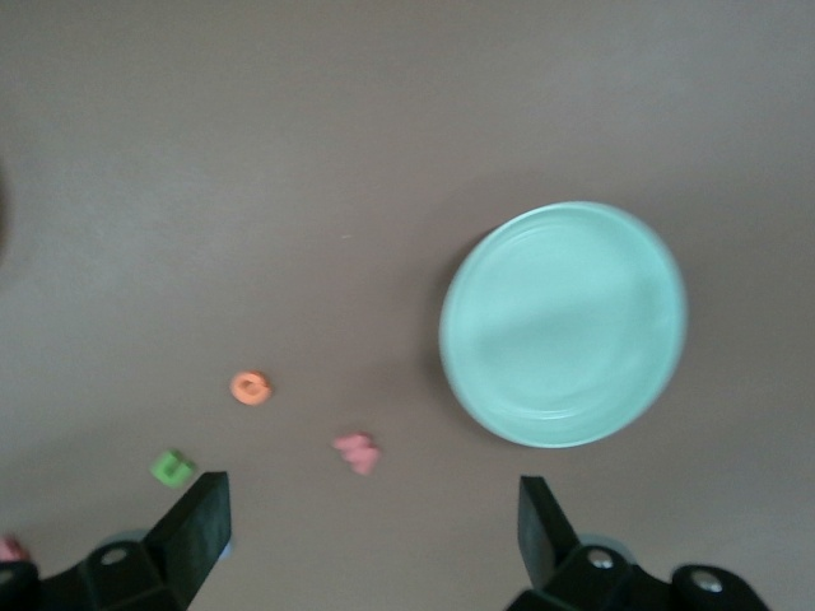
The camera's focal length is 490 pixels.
Prompt: Still short of the blue plate at pixel 562,334 after the jaws advance 10 centimeters straight ahead?
(A) Yes
(B) No
Response: A

Prompt: Give the horizontal offset in the image from the fingertips to the blue plate at pixel 562,334.
(A) left 14.0 centimeters
(B) right 14.0 centimeters
Response: B

Prompt: State the up/down offset of the blue plate at pixel 562,334 from the gripper's pointing line in the end effector's frame.
Response: up 0.8 centimeters

